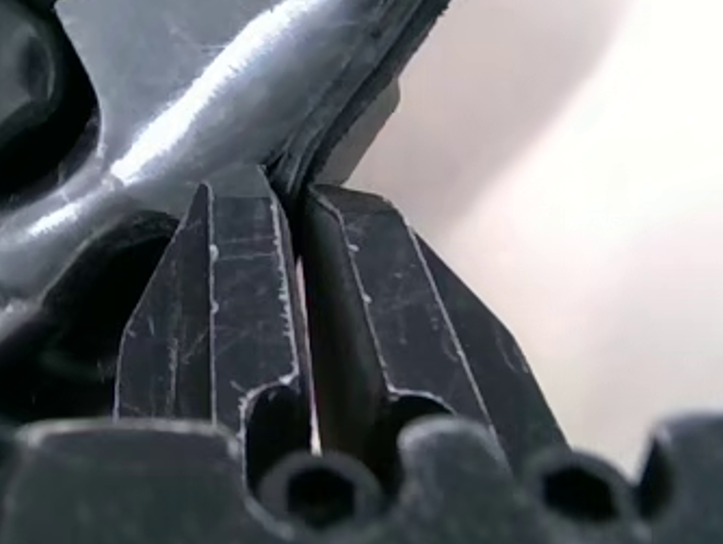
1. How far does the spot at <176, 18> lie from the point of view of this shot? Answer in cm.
about 10.9 centimetres
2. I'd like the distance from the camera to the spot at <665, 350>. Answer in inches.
about 6.3 inches
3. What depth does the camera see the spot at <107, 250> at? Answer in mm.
about 110 millimetres
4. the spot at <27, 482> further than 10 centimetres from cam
nope
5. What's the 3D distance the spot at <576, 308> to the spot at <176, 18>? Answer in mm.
about 88 millimetres
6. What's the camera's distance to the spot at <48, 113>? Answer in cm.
about 11.4 centimetres
